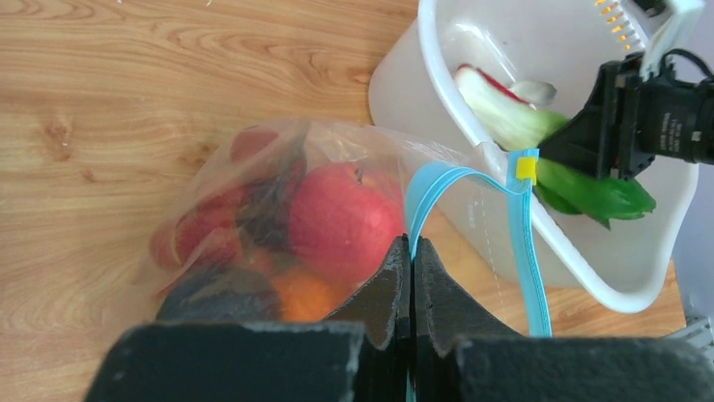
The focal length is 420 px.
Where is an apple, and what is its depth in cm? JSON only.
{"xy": [345, 223], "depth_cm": 23.8}
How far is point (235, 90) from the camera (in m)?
0.35
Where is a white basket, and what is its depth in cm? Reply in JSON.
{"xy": [528, 19], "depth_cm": 48.8}
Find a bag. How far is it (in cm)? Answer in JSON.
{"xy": [288, 215], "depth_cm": 24.8}
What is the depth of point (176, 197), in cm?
31.4
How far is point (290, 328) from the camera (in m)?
0.03
